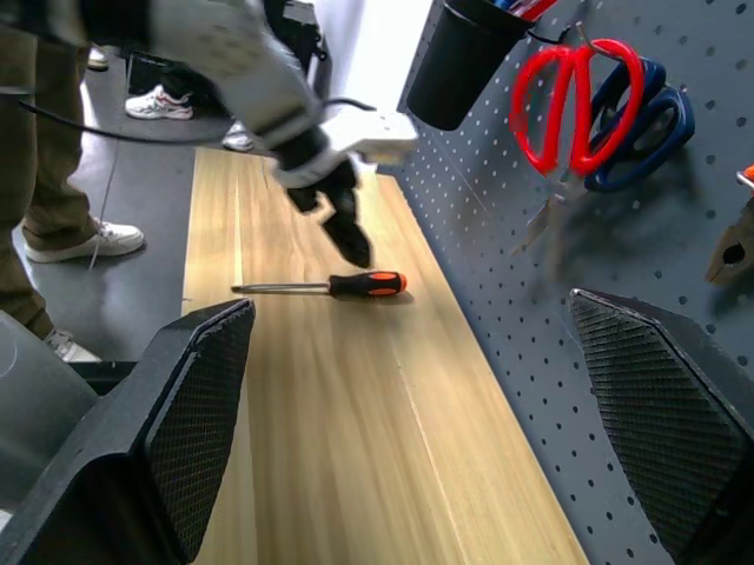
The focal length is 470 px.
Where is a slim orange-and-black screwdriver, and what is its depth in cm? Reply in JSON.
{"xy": [378, 283], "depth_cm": 47.8}
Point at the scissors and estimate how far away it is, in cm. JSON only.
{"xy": [666, 100], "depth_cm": 26.3}
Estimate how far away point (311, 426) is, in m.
0.361
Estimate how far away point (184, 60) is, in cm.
28.8
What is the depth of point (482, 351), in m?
0.503
